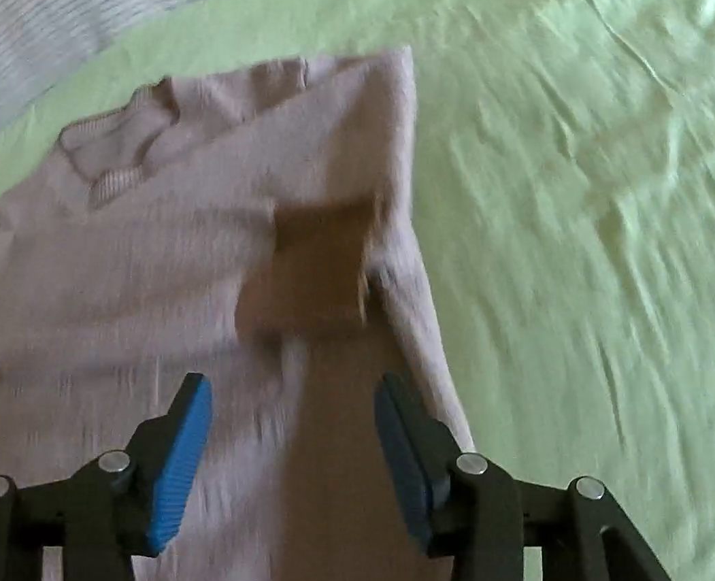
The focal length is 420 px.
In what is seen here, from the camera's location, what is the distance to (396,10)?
0.904 feet

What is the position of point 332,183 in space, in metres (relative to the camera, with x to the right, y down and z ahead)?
(-0.014, -0.064, 0.247)

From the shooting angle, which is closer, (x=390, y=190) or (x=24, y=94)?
(x=390, y=190)

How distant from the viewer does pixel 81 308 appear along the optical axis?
24.4 cm

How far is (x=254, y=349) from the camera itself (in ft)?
0.707

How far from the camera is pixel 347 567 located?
16.0 cm

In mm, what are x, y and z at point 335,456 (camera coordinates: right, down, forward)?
(-9, 78, 188)

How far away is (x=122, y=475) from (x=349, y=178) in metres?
0.206

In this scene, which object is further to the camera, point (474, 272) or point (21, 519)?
point (474, 272)

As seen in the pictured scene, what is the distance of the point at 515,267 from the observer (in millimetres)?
187

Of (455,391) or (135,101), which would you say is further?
(135,101)

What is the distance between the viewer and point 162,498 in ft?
0.231

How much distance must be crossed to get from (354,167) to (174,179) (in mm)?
130

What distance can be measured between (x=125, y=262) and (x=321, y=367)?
153 millimetres

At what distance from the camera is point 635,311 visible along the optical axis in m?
0.159

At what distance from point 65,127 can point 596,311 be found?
17.72 inches

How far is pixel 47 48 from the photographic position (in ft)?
0.996

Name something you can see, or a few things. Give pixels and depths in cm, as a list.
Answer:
- sweater [132,262]: 24.9 cm
